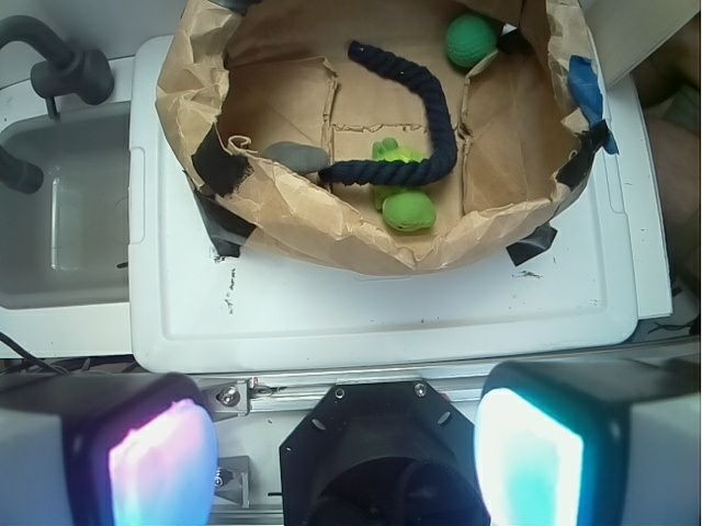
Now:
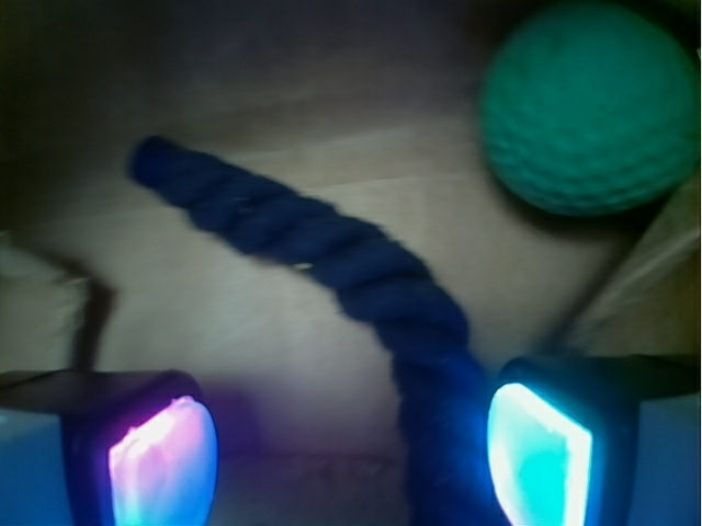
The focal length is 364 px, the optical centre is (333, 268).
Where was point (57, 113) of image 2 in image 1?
[321, 30]
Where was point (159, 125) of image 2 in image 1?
[354, 38]
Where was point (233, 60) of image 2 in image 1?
[379, 22]
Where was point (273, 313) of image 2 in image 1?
[389, 91]
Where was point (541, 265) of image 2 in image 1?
[461, 82]
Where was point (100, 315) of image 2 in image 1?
[335, 90]
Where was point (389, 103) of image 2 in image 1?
[422, 39]
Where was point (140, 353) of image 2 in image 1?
[349, 100]
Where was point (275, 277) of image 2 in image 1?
[389, 82]
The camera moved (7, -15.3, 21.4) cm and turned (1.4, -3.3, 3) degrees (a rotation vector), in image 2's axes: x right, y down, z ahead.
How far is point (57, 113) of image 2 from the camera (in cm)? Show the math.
Same point in image 1: (321, 30)
Lens distortion: too large to triangulate
Estimated depth ≈ 8.9 cm
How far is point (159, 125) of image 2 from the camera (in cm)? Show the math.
Same point in image 1: (354, 38)
Lens distortion: too large to triangulate
Estimated depth ≈ 8.9 cm
